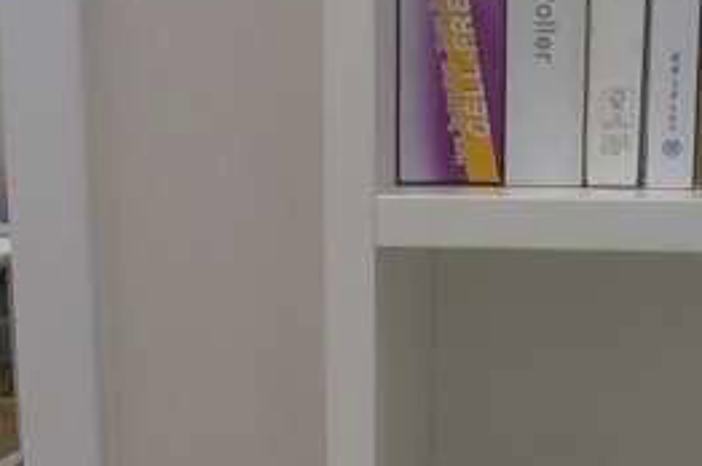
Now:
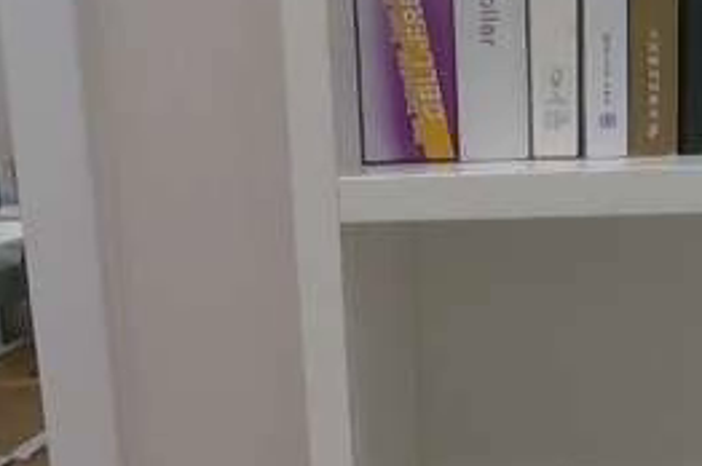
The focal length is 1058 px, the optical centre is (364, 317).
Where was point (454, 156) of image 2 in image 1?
[498, 180]
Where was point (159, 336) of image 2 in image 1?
[151, 362]
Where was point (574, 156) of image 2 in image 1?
[632, 185]
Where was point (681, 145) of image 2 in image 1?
out of view
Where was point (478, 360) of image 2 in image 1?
[494, 403]
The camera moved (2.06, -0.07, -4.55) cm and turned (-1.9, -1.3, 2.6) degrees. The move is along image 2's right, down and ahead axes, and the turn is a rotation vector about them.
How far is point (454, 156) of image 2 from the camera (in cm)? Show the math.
Same point in image 1: (498, 180)
Lens distortion: small
With the camera's turn undone = (498, 180) rotated by (1.9, 1.3, -2.6) degrees = (516, 137)
Parallax in x = 516 - 454 = 62 px
Pixels from centre = 516 - 364 = 152 px
Depth = (focal length * move right - pixels from centre * move ahead) / parallax = (1058 * 2.06 - 152 * (-4.55)) / 62 = (2179.48 - (-691.6)) / 62 = 2871.08 / 62 = 46.3 cm
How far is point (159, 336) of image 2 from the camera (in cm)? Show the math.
Same point in image 1: (151, 362)
Lens distortion: small
With the camera's turn undone = (151, 362) rotated by (1.9, 1.3, -2.6) degrees = (178, 336)
Parallax in x = 178 - 159 = 19 px
Pixels from centre = 178 - 364 = -186 px
Depth = (focal length * move right - pixels from centre * move ahead) / parallax = (1058 * 2.06 - (-186) * (-4.55)) / 19 = (2179.48 - 846.3) / 19 = 1333.18 / 19 = 70.2 cm
